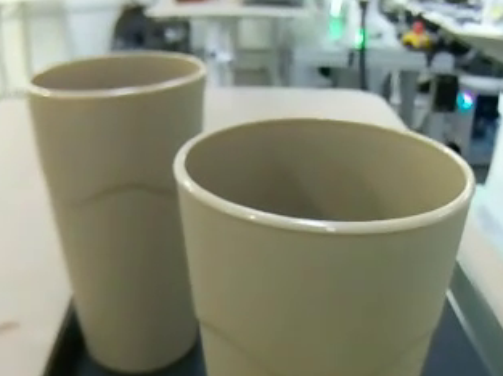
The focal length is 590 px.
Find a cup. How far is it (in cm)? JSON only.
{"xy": [323, 225], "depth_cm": 12.9}
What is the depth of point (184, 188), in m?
0.14
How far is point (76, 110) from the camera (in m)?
0.22
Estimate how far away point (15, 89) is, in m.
3.46
